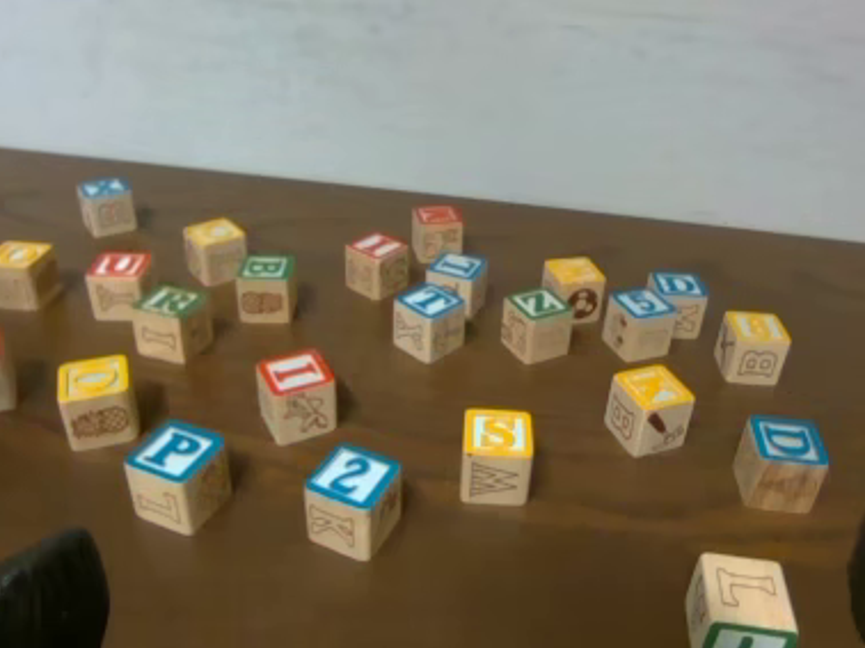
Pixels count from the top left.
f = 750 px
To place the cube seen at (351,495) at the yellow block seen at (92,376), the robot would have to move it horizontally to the left in the image.
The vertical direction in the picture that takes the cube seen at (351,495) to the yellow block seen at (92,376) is up.
